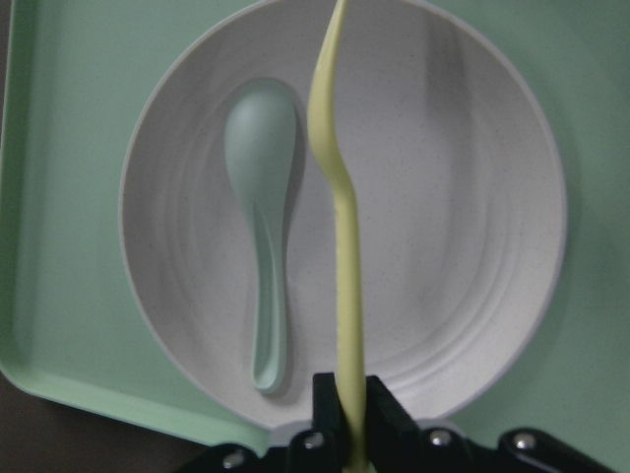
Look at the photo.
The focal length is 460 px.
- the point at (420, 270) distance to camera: 21.2 cm.
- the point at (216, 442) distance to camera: 23.8 cm.
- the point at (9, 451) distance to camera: 27.3 cm.
